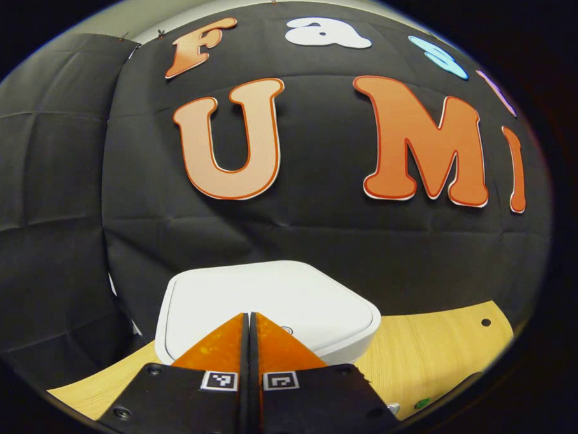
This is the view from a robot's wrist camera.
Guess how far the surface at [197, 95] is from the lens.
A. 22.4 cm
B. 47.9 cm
B.
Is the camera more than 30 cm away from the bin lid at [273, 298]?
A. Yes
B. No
B.
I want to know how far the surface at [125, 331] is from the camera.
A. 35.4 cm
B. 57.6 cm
B.
